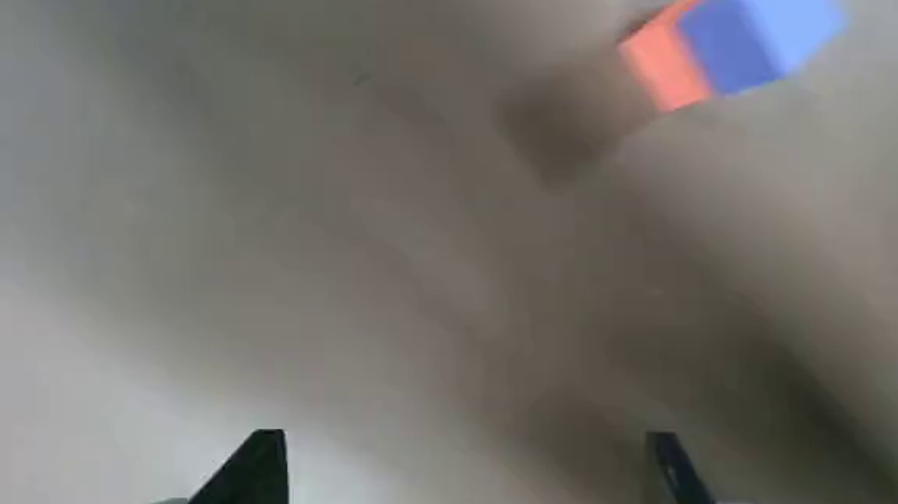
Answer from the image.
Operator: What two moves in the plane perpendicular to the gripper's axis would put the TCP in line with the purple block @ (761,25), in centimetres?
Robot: 15.4 right, 15.2 up
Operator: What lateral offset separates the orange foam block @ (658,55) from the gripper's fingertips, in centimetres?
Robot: 11.4 right
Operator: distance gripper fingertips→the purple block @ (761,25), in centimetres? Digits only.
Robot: 30.6
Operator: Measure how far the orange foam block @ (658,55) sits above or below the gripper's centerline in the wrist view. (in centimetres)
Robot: 14.9 up
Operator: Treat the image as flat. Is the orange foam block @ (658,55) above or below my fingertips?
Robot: above
